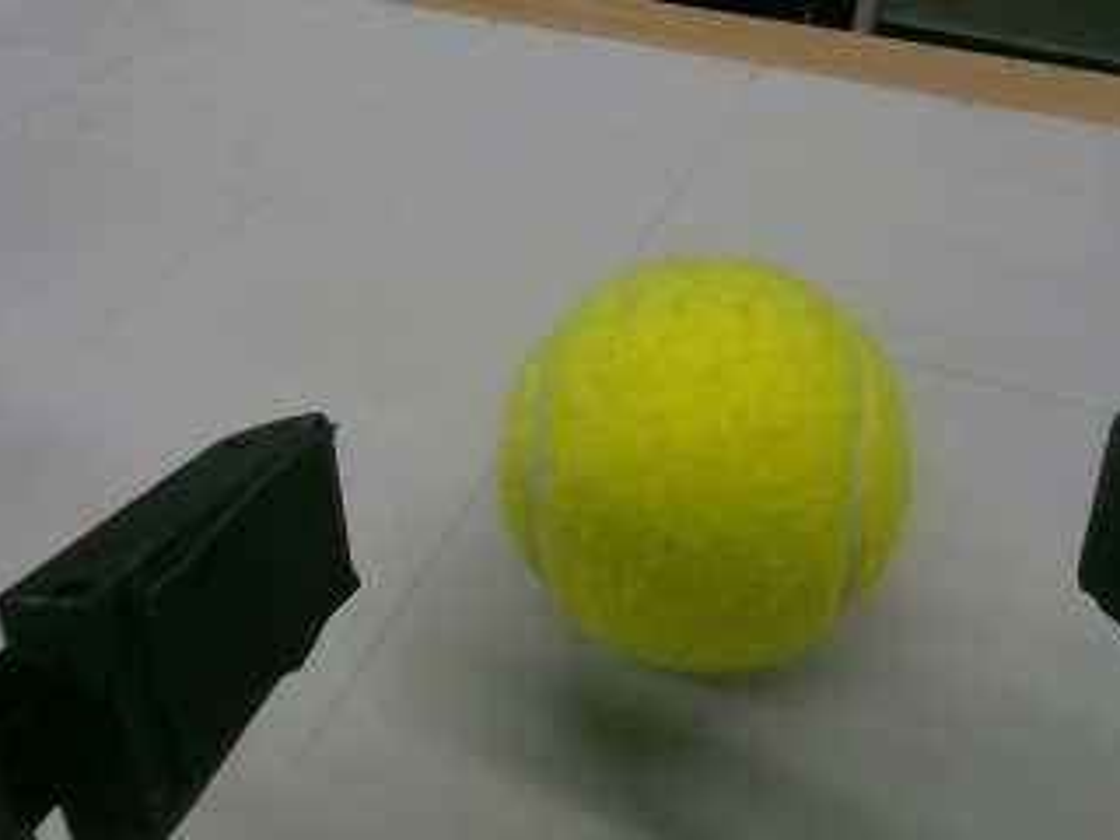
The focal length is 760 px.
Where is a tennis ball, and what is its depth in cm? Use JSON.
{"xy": [705, 453], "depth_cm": 9.5}
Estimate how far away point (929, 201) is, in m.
0.241
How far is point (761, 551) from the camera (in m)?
0.096
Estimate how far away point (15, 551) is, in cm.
15.2
